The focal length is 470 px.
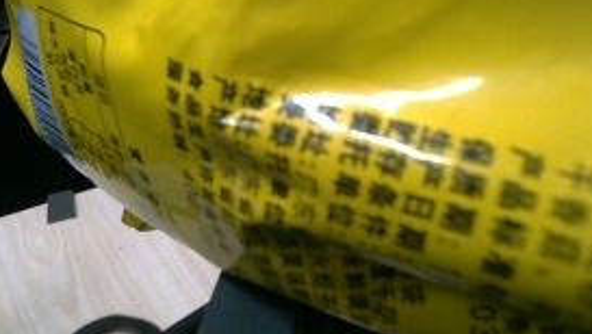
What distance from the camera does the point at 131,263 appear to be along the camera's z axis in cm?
30.8

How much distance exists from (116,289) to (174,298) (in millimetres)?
39

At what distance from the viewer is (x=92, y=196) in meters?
0.389

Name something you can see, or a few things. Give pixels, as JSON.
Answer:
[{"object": "barcode", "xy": [42, 79]}]

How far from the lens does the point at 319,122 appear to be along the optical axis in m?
0.052

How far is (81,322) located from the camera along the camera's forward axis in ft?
0.861

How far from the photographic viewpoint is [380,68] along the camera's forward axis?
5.3 cm

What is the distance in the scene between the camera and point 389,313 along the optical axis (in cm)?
6.0

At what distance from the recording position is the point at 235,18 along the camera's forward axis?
53 millimetres

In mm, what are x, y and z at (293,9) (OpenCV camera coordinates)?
(0, -18, 52)

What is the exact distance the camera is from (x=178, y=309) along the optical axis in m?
0.271

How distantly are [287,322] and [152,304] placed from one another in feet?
0.755

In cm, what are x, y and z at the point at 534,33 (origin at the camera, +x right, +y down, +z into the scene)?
(2.5, -1.4, 5.0)
